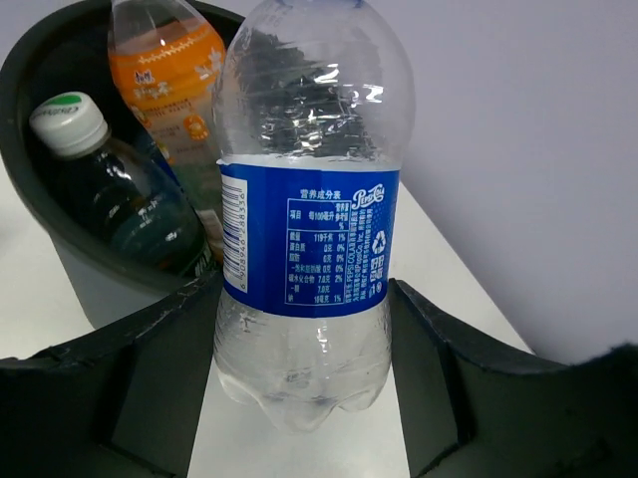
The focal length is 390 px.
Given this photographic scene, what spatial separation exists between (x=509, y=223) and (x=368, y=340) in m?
0.541

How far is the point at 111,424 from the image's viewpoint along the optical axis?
0.071 meters

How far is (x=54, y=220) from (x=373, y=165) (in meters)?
0.129

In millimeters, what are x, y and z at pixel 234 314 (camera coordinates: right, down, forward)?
(-27, 23, 128)

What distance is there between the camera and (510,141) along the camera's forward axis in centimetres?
54.0

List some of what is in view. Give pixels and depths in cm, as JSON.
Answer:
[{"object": "blue label", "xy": [307, 209], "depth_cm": 11.5}, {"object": "orange bottle", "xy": [171, 70], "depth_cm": 19.8}, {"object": "pale cap", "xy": [72, 125], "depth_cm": 18.9}]

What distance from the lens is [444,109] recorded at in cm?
58.3

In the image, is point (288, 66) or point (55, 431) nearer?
point (55, 431)

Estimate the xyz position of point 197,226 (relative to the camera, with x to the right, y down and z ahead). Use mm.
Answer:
(-83, -11, 267)

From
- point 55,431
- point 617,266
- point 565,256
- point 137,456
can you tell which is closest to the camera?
point 55,431

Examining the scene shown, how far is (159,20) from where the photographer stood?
19.4 cm

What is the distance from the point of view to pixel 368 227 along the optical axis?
4.74 inches

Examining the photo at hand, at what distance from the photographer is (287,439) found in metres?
0.387

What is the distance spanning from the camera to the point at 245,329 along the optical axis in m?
0.125

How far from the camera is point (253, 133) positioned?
121 millimetres

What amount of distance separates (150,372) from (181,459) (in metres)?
0.038

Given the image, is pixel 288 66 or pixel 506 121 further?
pixel 506 121

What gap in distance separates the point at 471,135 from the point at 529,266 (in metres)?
0.219
